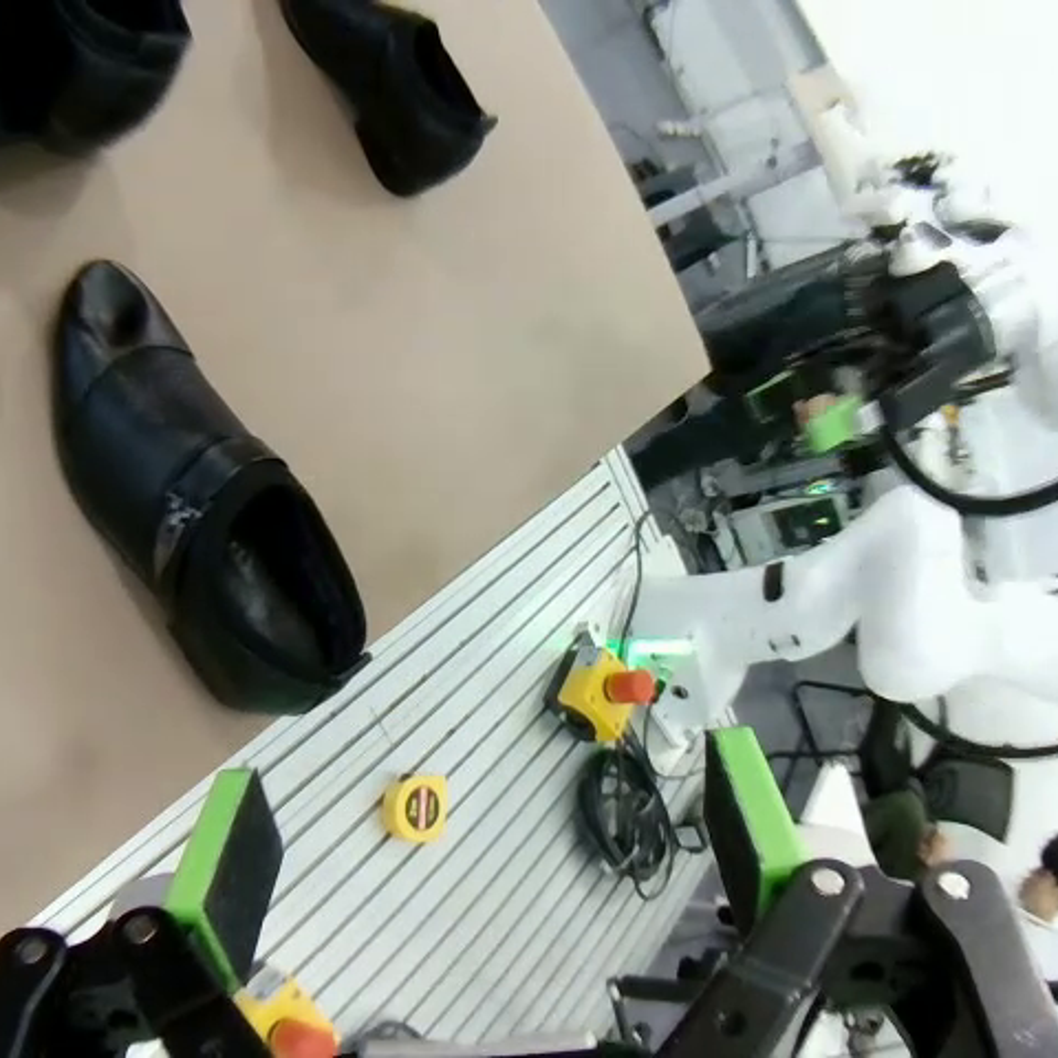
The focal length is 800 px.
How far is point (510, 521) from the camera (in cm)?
64.8
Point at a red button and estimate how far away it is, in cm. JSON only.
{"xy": [640, 686], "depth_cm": 80.5}
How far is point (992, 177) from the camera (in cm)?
279.9
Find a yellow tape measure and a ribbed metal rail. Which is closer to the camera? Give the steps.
Yellow tape measure: at (413, 810), depth: about 67.7 cm
Ribbed metal rail: at (497, 728), depth: about 79.1 cm
Comparison: 67.7 < 79.1
Closer: yellow tape measure
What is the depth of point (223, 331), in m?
0.481
